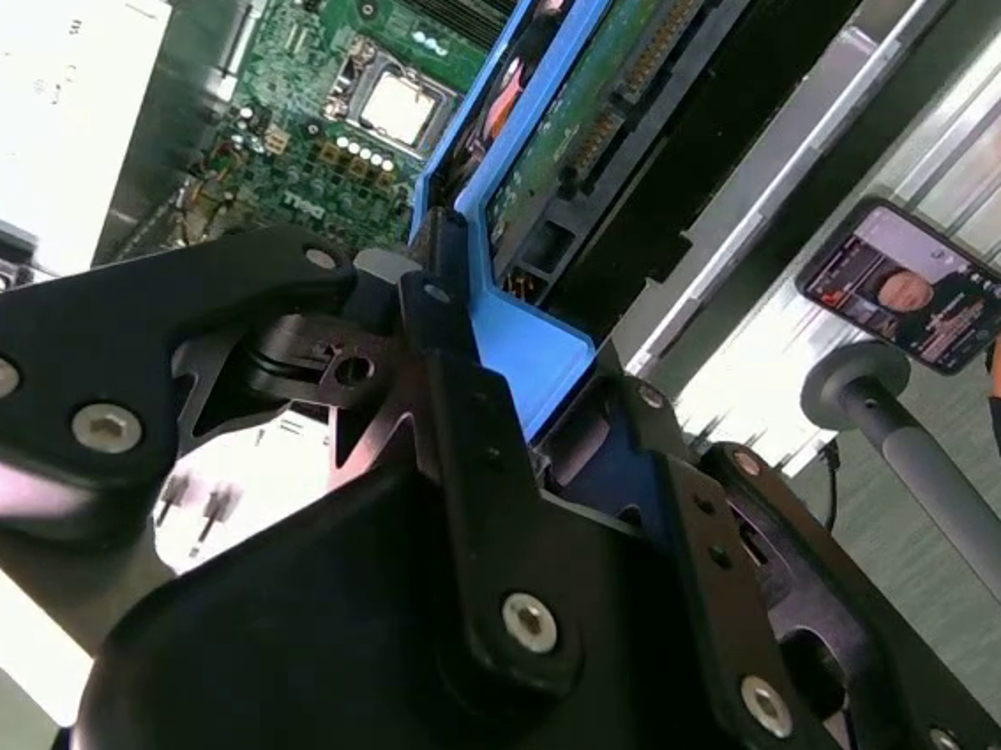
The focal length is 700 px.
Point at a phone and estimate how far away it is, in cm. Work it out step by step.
Location: (887, 272)
Edges: (882, 338), (944, 237)
Size in the image = sqrt((944 - 882)^2 + (338 - 237)^2) = 119 px
Real size: about 7.9 cm
Distance = focal length * real size / size in the image = 700 * 7.9 / 119 = 46.5 cm
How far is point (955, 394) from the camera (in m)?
1.613
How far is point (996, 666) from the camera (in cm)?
216.4
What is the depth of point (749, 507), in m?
0.112
